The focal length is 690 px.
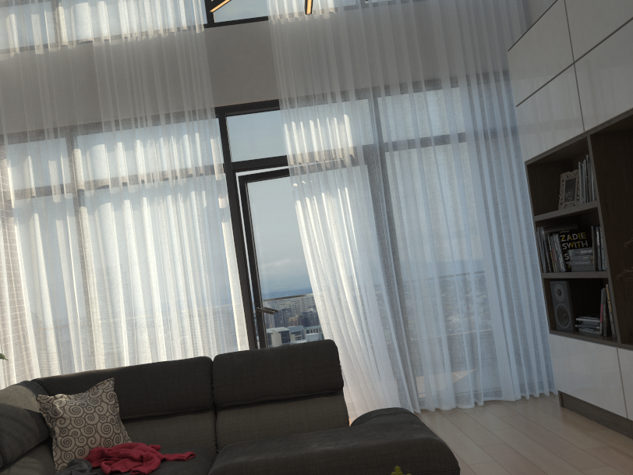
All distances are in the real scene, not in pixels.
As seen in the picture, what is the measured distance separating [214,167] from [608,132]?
2660 millimetres

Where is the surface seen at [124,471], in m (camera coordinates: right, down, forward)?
(-0.78, 0.95, 2.78)

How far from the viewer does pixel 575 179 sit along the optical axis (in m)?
4.69

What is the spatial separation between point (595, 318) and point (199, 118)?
3023 millimetres

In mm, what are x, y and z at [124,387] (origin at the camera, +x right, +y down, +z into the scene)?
(-957, 745, 3399)

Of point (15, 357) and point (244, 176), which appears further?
point (244, 176)

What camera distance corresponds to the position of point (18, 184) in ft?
16.4

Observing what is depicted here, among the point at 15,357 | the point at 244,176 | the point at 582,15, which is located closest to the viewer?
the point at 582,15

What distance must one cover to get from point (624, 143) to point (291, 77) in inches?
93.0

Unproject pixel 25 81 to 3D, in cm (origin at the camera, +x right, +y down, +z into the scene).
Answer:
(-214, -115, 504)

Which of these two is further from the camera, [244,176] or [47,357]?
[244,176]

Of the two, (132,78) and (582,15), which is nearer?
(582,15)

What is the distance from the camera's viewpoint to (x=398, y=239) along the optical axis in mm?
5155

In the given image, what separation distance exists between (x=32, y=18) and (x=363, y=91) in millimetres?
2519

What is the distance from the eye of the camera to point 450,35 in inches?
205

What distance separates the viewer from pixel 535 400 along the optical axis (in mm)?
5059

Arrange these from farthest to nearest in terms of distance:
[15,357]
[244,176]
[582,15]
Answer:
1. [244,176]
2. [15,357]
3. [582,15]

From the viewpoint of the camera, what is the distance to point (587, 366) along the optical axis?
13.8ft

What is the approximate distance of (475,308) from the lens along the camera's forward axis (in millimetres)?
5102

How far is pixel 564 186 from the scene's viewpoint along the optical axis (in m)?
4.79

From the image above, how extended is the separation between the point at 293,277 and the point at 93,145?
1.84 meters

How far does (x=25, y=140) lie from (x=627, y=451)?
448cm

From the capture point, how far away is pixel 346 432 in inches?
119
